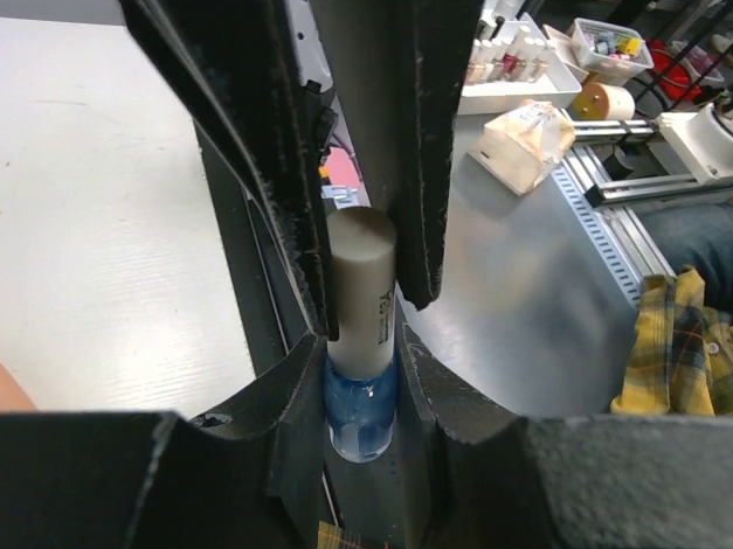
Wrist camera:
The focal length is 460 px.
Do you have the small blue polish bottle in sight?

yes

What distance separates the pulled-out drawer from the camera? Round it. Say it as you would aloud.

no pulled-out drawer in this image

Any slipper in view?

no

